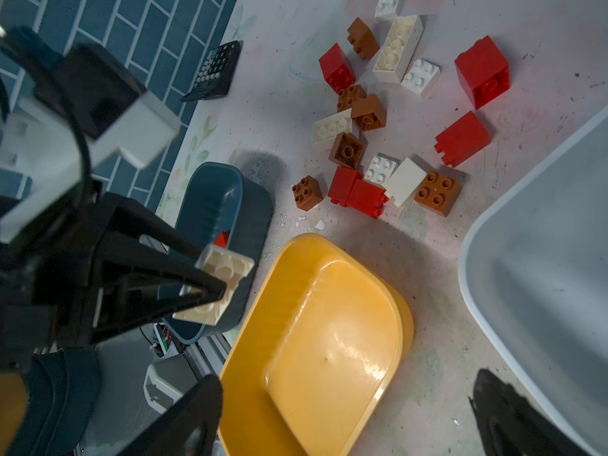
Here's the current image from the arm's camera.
### Which thirds line could the cream-white oblong lego at (424, 73) reach without crossing the centre of the frame: right or left?
right

### If the brown brick at (307, 192) and the cream-white oblong lego at (424, 73) were packed in a box in reverse order from how the photo shows them, which side would the cream-white oblong lego at (424, 73) be on, left or right?
left

